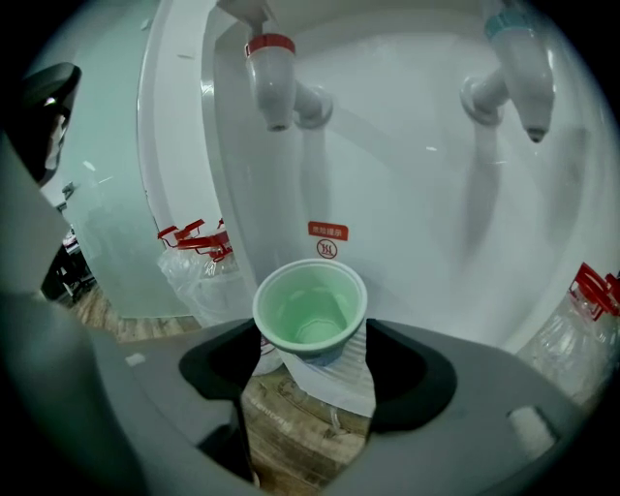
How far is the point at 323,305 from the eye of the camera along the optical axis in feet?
0.319

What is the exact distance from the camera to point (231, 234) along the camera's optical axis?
0.452 feet

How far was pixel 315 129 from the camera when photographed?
84mm

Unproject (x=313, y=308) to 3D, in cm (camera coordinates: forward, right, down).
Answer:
(9.8, 0.2, 4.4)

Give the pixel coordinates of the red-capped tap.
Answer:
[271, 76]

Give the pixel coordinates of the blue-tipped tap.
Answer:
(518, 68)

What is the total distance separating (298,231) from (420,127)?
0.374 ft

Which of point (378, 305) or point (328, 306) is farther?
point (378, 305)

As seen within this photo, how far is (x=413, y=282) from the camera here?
96 millimetres

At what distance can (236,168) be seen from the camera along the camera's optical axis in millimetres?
110

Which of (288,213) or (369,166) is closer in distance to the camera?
(369,166)

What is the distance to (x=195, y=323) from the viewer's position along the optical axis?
0.631 m

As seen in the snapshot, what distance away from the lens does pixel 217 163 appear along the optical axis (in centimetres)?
10.4

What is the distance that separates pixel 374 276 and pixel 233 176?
14.6 centimetres

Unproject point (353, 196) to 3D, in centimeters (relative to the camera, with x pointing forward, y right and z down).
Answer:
(9.4, 2.9, -3.4)

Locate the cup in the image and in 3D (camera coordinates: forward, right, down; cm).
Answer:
(310,312), at (9.9, 0.0, 4.8)

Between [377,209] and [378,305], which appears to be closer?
[377,209]

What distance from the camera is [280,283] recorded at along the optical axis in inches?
3.43

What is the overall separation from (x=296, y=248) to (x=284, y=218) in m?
0.030

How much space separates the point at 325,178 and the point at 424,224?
73mm
